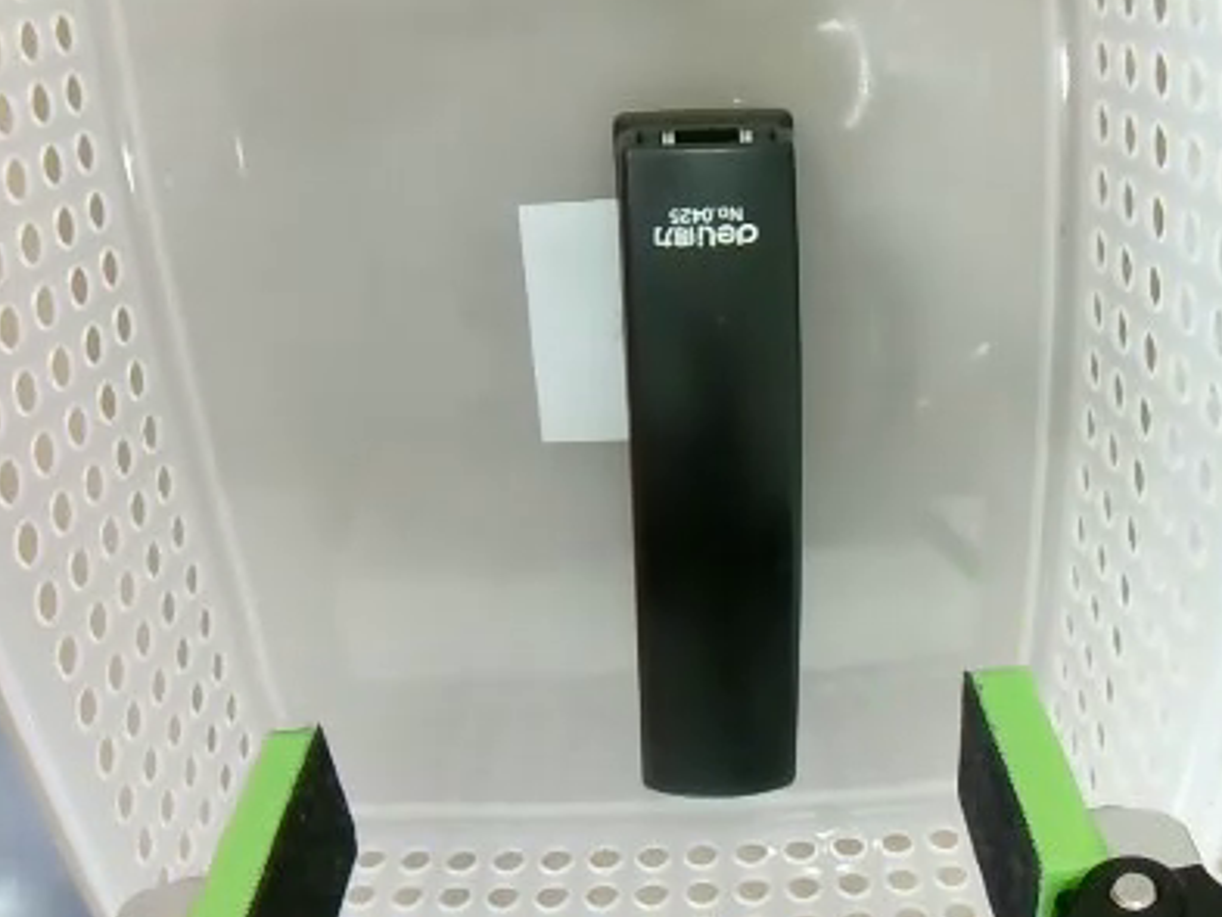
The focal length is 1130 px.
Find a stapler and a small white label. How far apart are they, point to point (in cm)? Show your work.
Stapler: at (710, 452), depth ≈ 18.2 cm
Small white label: at (573, 318), depth ≈ 22.2 cm
Offset across the image ≈ 3.3 cm
Depth offset = 22.2 − 18.2 = 4.0 cm
Distance = √(offset across the image² + depth offset²) = √(3.3² + 4.0²) = 5.2 cm
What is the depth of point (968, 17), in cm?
19.1
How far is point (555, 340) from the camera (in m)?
0.224
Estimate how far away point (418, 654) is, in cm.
25.6
